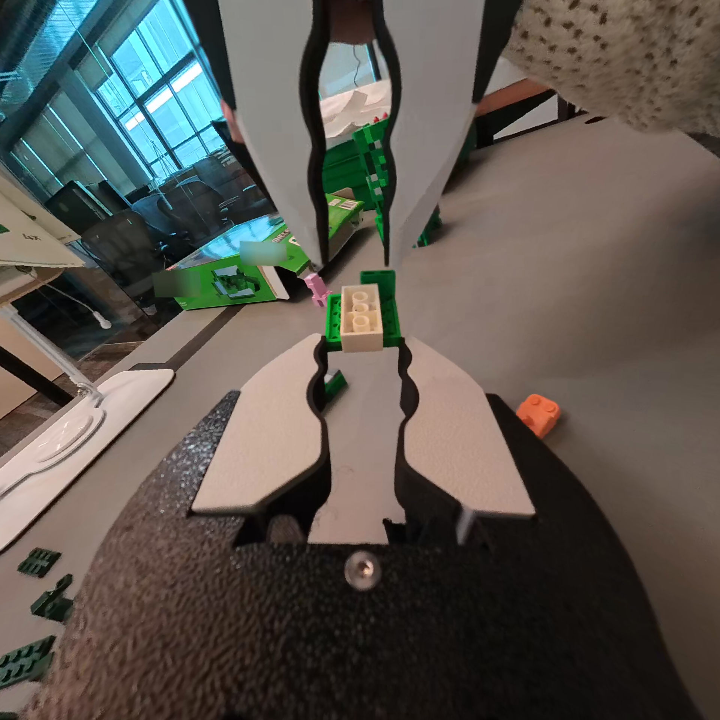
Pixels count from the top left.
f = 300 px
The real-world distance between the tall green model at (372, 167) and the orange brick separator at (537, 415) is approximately 0.352m.
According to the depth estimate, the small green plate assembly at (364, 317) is 0.119m from the camera.
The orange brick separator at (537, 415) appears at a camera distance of 0.160m.
